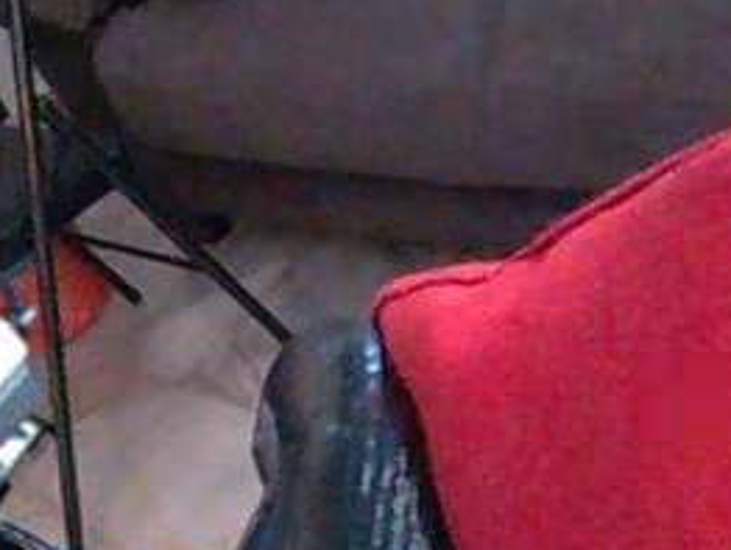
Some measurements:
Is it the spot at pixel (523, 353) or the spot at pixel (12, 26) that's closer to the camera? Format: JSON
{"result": "spot at pixel (523, 353)"}
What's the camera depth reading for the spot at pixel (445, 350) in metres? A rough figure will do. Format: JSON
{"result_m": 0.07}
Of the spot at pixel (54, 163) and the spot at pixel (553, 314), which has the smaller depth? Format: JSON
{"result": "spot at pixel (553, 314)"}
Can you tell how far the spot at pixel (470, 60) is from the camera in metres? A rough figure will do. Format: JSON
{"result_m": 0.90}
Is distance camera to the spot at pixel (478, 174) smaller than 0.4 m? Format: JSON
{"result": false}
